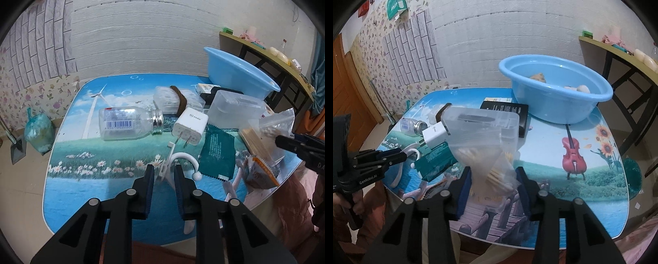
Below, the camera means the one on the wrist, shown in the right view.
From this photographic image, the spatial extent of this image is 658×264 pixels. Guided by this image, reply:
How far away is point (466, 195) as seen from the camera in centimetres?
8.7

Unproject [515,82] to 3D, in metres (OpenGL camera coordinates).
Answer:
(0.038, 0.095, -0.203)

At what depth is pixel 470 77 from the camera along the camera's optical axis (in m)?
0.790

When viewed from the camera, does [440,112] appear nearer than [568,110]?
No

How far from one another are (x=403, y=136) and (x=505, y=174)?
28.0 cm

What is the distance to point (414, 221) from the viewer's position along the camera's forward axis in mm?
50

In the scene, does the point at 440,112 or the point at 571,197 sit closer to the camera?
the point at 571,197

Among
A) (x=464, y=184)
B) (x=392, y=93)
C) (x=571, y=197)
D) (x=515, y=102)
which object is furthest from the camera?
(x=392, y=93)

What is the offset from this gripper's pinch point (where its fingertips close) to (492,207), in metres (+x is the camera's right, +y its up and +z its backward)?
(-0.003, -0.053, -0.010)

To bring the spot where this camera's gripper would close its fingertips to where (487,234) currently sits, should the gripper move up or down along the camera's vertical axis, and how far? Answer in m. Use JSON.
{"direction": "down", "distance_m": 0.080}

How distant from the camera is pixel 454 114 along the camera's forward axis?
0.180 metres

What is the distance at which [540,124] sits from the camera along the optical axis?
232mm

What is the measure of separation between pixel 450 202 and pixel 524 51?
766 mm

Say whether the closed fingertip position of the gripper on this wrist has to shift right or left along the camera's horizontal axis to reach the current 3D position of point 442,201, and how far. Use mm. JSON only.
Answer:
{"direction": "left", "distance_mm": 34}

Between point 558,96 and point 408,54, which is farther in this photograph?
point 408,54

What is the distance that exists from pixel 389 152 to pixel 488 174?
197 mm

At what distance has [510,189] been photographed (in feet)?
0.374

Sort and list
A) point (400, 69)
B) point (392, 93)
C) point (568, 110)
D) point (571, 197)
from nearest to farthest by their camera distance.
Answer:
point (571, 197), point (568, 110), point (400, 69), point (392, 93)

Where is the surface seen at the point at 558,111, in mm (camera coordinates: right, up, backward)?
(109, 42, -188)

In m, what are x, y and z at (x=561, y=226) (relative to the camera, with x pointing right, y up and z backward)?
(0.083, -0.111, -0.108)

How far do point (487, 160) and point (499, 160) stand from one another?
0.012 m

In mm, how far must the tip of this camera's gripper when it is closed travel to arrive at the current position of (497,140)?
33

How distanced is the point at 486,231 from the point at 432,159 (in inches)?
5.44

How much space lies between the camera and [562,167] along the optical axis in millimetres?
166

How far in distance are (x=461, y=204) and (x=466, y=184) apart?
0.074ft

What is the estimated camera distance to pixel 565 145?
19.1 cm

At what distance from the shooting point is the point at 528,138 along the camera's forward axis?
0.693ft
